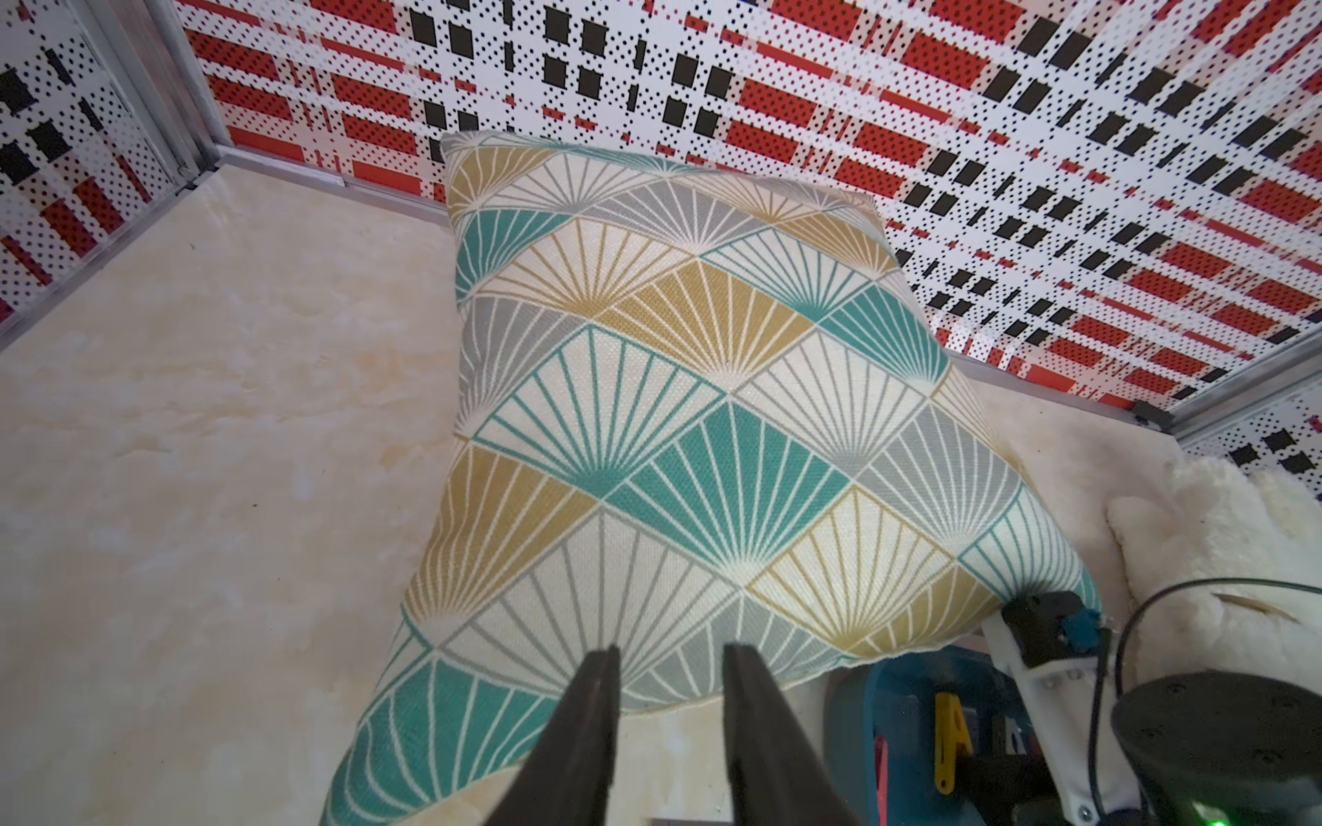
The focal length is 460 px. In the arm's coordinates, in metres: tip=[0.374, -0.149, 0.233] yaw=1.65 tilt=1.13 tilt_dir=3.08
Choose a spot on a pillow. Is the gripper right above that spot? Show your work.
Pillow: at (679, 394)
Spot straight below the gripper: (559, 741)
Error right in the picture: about 0.023 m
Error up in the picture: about 0.116 m
Picture right, in the arm's axes = (cos(yaw), sin(yaw)) = (cos(1.65), sin(1.65)) = (-0.079, 0.997)
Picture up, in the arm's axes = (-sin(yaw), cos(yaw)) = (-0.997, -0.079)
Move = error right * picture right + error up * picture up = 0.023 * (-0.079, 0.997) + 0.116 * (-0.997, -0.079) = (-0.117, 0.014) m
New position = tip + move = (0.374, -0.149) + (-0.117, 0.014) = (0.257, -0.135) m
Distance to move = sqrt((-0.117)^2 + 0.014^2) = 0.118 m
Lined up (within 0.02 m)? 0.118 >= 0.02, so no
